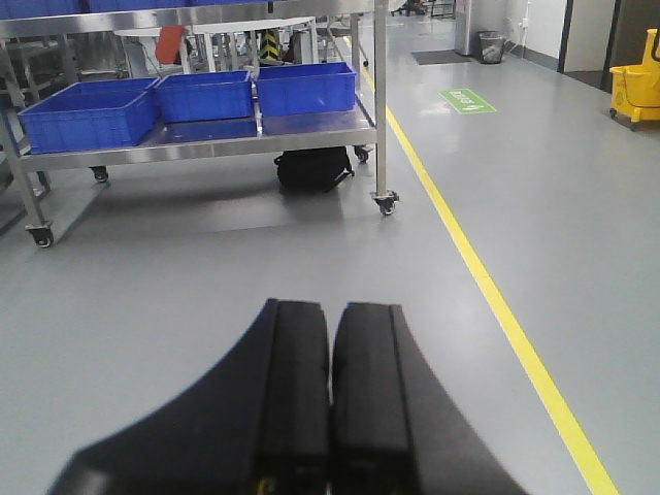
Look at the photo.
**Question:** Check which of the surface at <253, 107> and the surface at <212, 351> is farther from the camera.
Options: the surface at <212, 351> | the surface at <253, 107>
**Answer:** the surface at <253, 107>

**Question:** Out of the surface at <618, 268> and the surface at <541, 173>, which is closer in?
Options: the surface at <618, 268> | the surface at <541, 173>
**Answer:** the surface at <618, 268>

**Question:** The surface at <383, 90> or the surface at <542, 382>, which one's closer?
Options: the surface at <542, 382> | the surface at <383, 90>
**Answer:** the surface at <542, 382>

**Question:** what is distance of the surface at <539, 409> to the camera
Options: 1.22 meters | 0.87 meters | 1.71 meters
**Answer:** 1.22 meters

